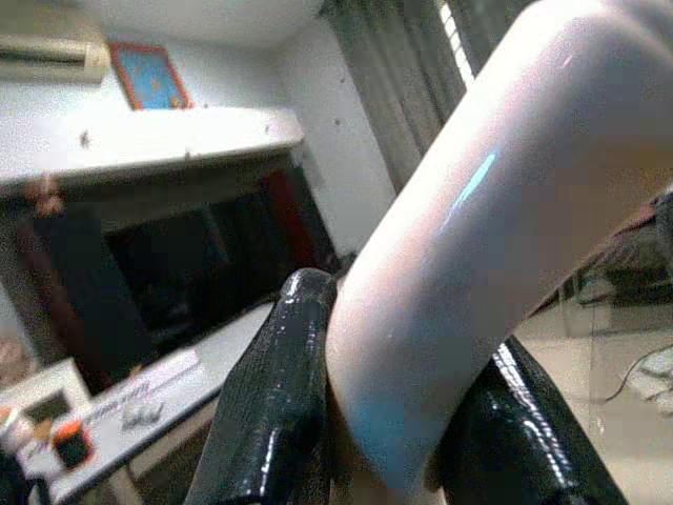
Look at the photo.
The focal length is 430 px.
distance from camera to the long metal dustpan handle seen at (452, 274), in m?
around 0.056 m
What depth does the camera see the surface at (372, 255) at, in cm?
around 6.4 cm
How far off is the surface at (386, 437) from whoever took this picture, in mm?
around 61 mm
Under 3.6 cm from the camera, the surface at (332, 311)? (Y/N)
N
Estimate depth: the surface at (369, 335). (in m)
around 0.060 m
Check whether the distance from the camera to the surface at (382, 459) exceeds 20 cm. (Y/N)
N
